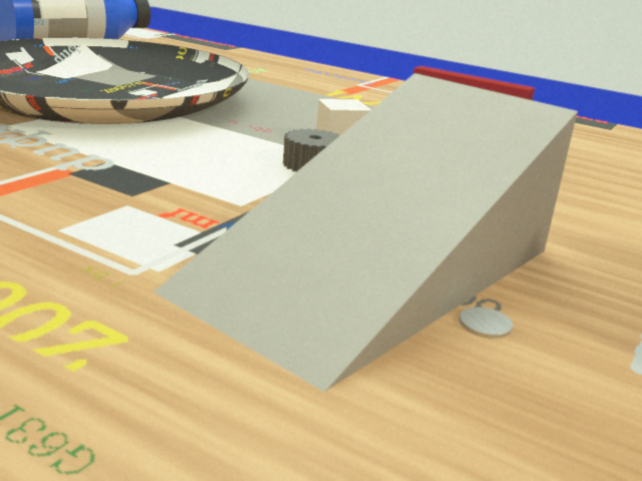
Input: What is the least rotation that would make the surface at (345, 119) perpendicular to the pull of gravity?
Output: 90 degrees
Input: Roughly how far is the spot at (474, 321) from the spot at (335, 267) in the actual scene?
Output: 54 millimetres
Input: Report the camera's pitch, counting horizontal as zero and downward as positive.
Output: 24 degrees
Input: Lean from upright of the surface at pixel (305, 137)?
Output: 89 degrees
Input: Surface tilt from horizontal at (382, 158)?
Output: 23 degrees
